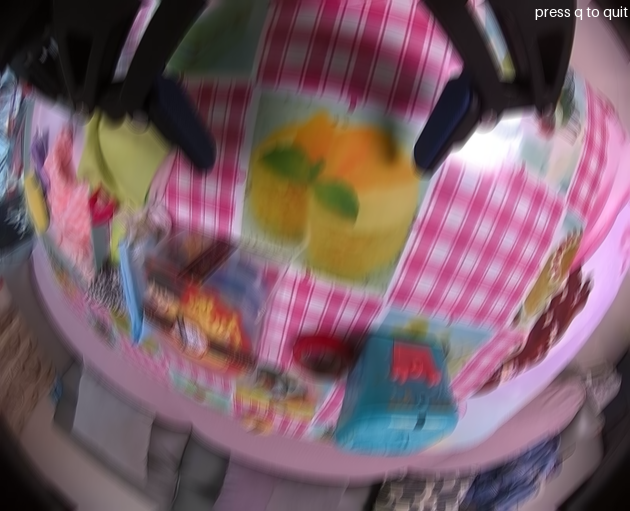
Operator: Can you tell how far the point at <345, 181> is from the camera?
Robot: 5.6 inches
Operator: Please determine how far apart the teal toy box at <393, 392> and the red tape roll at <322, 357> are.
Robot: 3.5 inches
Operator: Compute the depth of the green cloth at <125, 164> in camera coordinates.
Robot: 5.3 inches
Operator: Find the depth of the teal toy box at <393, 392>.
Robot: 5.0 inches
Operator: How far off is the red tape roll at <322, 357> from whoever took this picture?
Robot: 8.1 inches
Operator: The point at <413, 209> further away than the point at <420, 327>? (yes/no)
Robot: No
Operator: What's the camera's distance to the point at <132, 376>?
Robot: 17.2 inches
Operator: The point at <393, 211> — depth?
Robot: 5.7 inches
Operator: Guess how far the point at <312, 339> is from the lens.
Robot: 7.5 inches
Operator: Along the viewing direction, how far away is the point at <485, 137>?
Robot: 4.5 inches
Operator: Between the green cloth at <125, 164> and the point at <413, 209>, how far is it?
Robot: 8.3 inches
